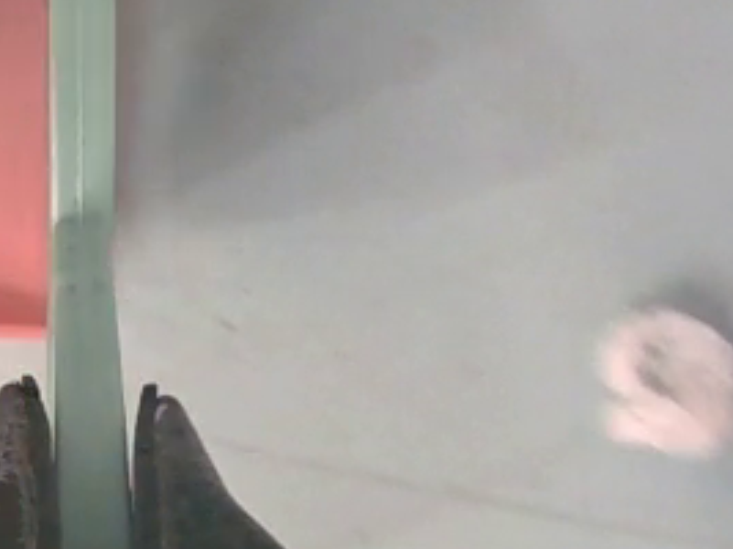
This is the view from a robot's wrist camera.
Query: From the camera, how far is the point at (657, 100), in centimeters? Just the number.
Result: 33.4
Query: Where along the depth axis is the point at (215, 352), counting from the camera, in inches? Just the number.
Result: 13.1
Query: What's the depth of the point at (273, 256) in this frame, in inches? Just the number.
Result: 12.9
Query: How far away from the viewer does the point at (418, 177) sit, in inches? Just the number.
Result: 12.9
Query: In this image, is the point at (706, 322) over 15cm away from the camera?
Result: yes
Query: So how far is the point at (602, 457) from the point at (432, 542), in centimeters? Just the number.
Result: 5.4
